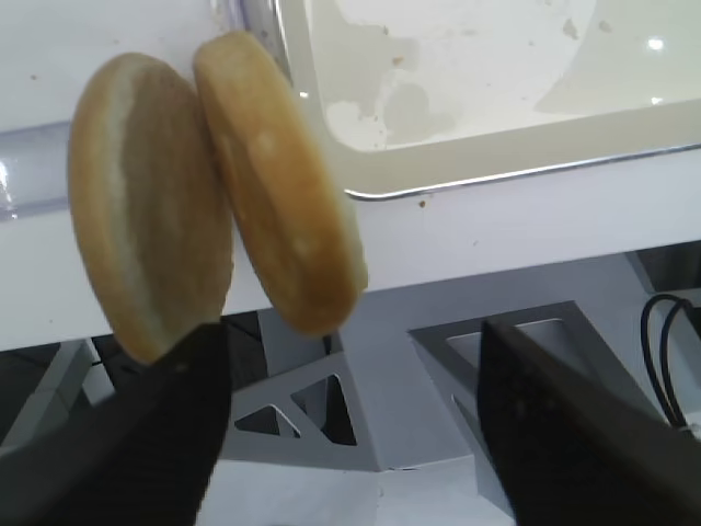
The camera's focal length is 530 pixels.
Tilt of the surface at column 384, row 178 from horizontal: 72 degrees
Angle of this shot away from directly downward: 33 degrees
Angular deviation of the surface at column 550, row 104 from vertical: 90 degrees
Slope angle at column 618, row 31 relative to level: 0 degrees
